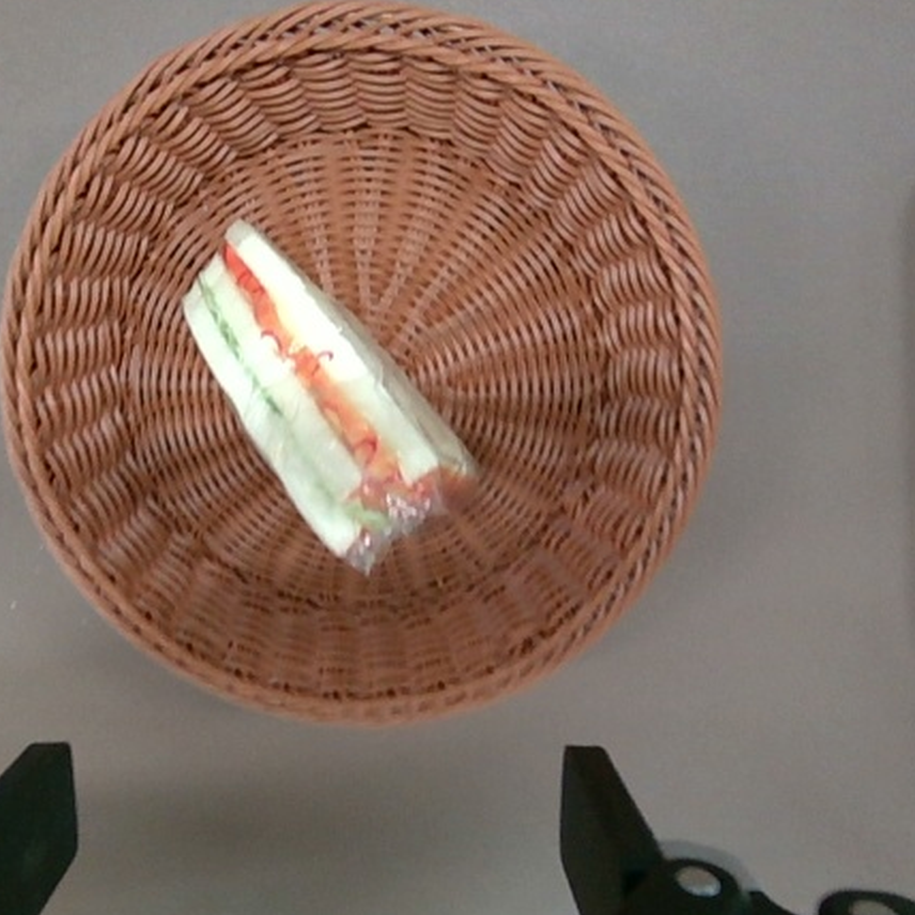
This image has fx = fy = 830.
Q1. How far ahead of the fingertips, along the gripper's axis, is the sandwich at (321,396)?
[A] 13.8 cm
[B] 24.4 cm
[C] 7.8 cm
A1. [A] 13.8 cm

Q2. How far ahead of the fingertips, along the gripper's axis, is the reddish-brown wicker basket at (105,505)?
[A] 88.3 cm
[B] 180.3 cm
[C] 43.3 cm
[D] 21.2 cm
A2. [D] 21.2 cm

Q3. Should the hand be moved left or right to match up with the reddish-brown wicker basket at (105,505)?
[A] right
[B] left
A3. [B] left

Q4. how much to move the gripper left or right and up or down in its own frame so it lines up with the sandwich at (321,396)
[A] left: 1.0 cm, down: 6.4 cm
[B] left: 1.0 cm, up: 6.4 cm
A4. [B] left: 1.0 cm, up: 6.4 cm

